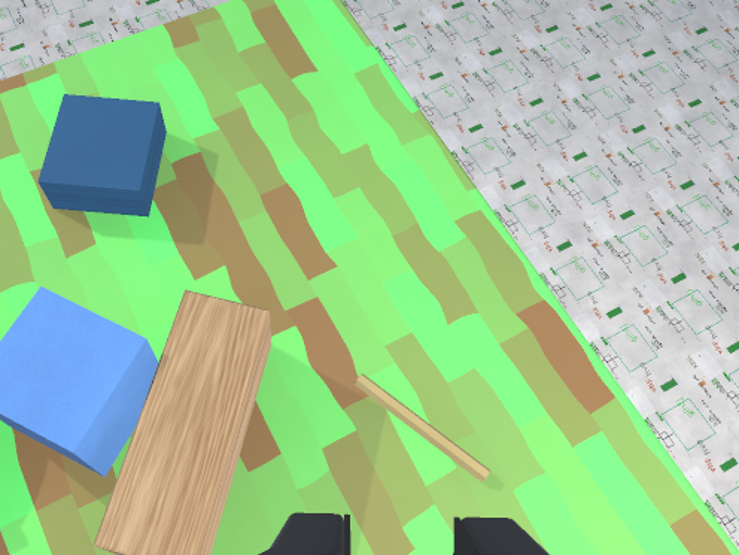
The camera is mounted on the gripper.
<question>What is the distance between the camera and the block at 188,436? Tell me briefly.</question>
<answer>The camera depth at the block at 188,436 is 9.9 inches.</answer>
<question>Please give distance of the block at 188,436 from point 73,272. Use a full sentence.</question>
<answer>The real-world distance between the block at 188,436 and point 73,272 is approximately 4.4 inches.</answer>
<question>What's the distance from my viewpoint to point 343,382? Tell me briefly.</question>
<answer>The camera sees point 343,382 at a depth of 12.1 inches.</answer>
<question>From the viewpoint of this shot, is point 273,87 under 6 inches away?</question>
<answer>No</answer>
